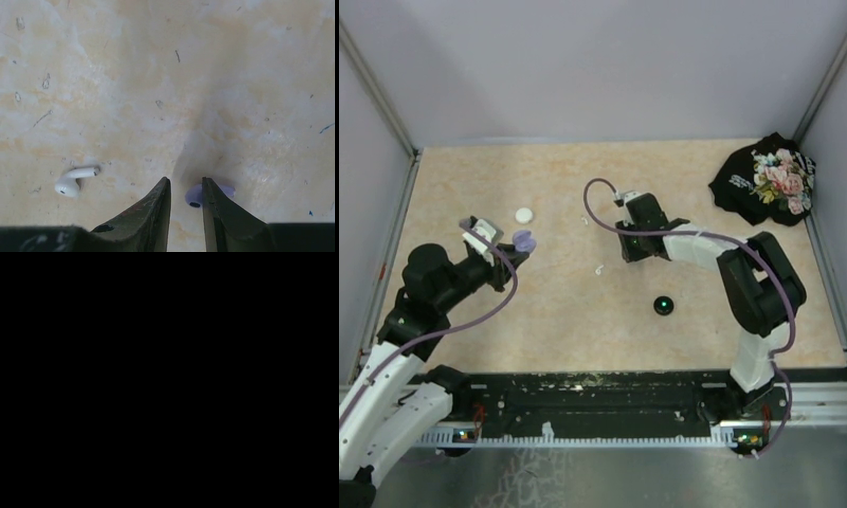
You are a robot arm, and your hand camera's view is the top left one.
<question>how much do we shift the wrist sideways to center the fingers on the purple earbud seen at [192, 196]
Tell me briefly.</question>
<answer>Best guess: 0.003 m to the right.</answer>
